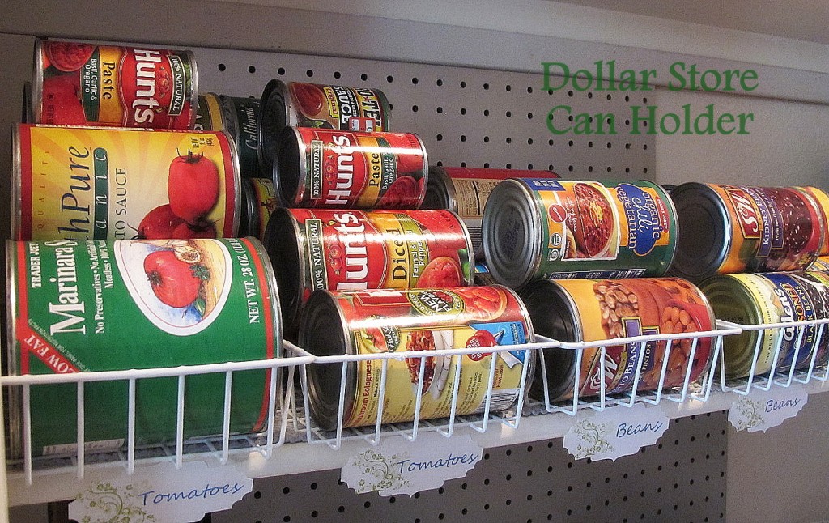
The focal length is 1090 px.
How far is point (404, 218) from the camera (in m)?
0.63
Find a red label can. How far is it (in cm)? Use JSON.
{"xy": [350, 169], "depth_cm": 61.7}
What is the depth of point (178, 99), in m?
0.60
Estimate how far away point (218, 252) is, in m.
0.54
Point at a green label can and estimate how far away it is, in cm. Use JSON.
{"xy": [138, 333], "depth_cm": 50.4}
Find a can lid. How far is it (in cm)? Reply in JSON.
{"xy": [699, 231], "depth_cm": 71.8}
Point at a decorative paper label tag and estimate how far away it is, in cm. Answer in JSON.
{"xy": [410, 464], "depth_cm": 55.8}
